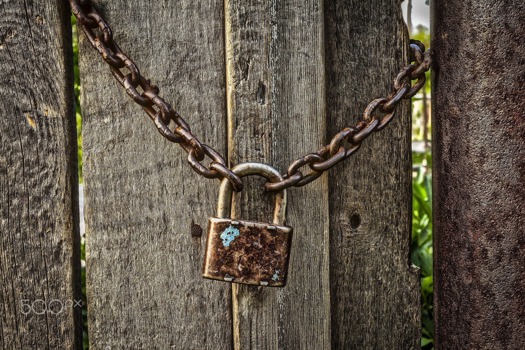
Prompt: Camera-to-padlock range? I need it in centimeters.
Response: 27.2

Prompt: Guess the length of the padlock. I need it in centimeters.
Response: 8.9

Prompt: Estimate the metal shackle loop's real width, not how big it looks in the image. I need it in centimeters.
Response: 5.0

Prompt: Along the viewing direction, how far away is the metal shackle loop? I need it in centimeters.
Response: 27.7

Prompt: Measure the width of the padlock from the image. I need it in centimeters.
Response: 6.2

